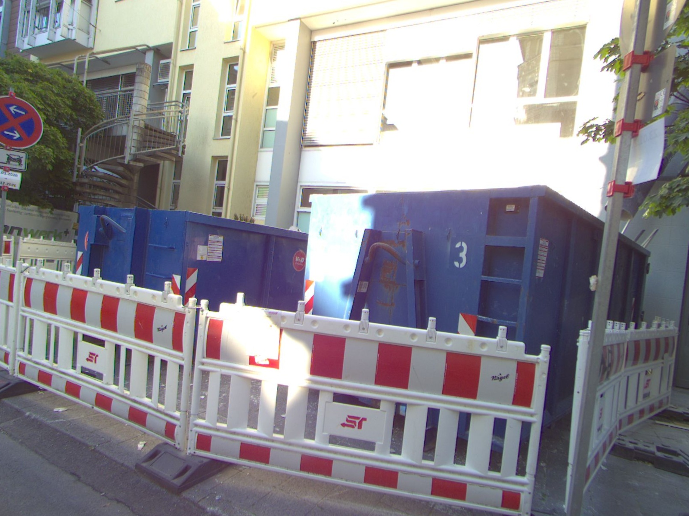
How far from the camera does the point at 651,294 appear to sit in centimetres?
765

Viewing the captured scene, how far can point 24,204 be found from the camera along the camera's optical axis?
1012 cm

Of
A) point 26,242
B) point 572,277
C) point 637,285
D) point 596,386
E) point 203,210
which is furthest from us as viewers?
point 203,210

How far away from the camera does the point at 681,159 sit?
62.1 inches

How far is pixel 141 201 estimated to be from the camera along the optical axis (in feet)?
40.3

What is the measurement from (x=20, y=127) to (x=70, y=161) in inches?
220

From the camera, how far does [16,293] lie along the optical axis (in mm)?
3727

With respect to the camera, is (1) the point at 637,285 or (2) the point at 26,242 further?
(2) the point at 26,242

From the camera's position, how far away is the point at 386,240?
12.9 ft

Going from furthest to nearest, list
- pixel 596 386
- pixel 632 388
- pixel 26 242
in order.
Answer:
1. pixel 26 242
2. pixel 596 386
3. pixel 632 388

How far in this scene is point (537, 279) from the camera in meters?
3.17

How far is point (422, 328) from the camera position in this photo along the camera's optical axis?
3.60 m

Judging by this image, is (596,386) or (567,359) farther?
(596,386)

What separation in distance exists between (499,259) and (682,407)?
16.3 feet

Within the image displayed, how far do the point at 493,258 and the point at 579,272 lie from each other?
1.34 m

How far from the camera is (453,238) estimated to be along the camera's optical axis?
3.52 metres

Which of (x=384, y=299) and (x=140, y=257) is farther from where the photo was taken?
(x=140, y=257)

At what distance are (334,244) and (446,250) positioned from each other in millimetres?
1271

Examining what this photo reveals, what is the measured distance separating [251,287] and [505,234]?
3161 millimetres

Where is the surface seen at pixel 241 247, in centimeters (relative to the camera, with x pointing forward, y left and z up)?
(514, 126, 12)

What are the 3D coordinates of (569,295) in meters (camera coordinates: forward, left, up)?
(3.82, -1.99, -0.32)

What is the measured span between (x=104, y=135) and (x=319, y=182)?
247 inches

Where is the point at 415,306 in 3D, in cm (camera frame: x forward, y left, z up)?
(351, -58, -39)
